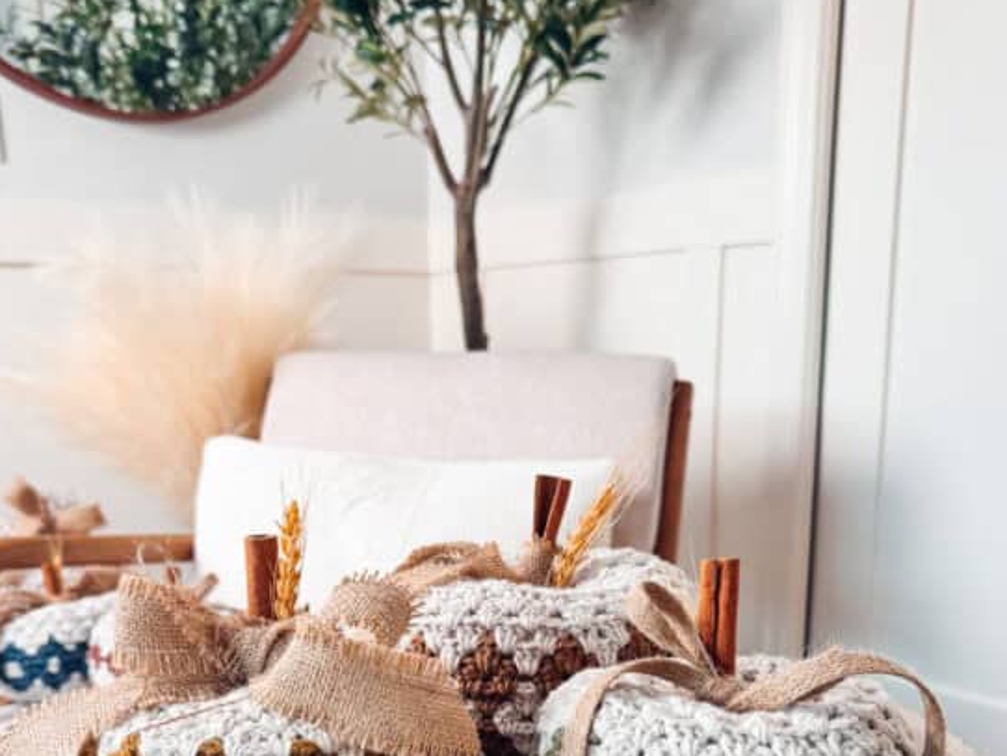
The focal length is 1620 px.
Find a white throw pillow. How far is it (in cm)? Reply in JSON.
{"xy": [363, 508], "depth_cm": 162.0}
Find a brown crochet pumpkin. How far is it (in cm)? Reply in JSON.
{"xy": [532, 649], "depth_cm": 86.8}
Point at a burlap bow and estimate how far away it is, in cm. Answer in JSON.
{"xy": [257, 664], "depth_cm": 81.7}
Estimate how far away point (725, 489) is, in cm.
211.5
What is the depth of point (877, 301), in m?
1.86
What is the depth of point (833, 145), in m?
1.87
